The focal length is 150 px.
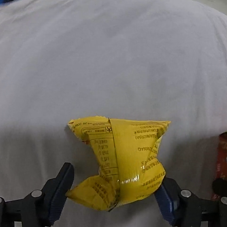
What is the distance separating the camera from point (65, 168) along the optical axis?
8.8cm

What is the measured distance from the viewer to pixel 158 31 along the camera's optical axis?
12.0 centimetres

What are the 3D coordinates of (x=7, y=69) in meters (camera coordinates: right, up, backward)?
(-0.100, 0.045, -0.107)

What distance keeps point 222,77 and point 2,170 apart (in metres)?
0.248

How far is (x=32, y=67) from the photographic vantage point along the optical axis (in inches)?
4.30

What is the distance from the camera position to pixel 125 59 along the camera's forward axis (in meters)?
0.116

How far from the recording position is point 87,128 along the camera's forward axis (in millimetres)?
78

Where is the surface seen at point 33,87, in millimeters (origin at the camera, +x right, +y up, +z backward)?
(-68, 23, -109)

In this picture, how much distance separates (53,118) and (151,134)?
0.076 metres

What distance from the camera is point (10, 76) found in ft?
0.351

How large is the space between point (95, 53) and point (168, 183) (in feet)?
0.366

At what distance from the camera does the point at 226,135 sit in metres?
0.097

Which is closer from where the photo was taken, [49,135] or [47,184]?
[47,184]

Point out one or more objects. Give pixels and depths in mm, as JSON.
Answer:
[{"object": "bench", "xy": [85, 65], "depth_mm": 113}]

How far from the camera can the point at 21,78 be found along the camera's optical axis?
0.108 meters

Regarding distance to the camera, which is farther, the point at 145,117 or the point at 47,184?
the point at 145,117
